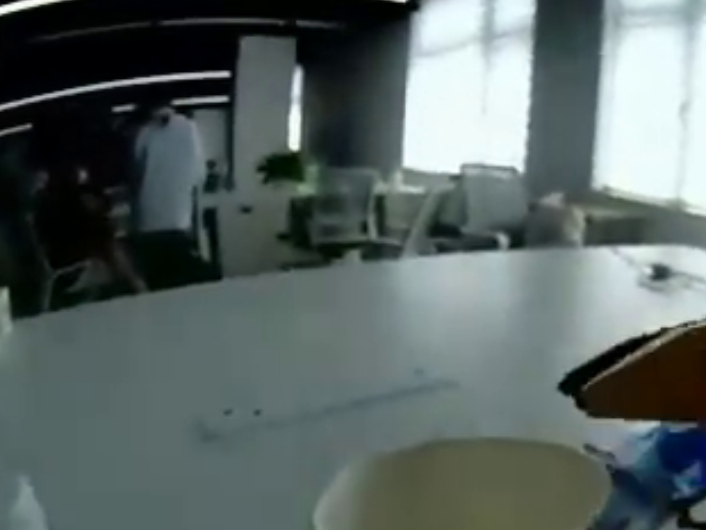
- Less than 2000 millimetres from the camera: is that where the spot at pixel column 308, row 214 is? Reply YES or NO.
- NO
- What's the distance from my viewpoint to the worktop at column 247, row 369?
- approx. 22.7 inches
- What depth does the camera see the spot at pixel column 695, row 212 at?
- approx. 78.1 inches
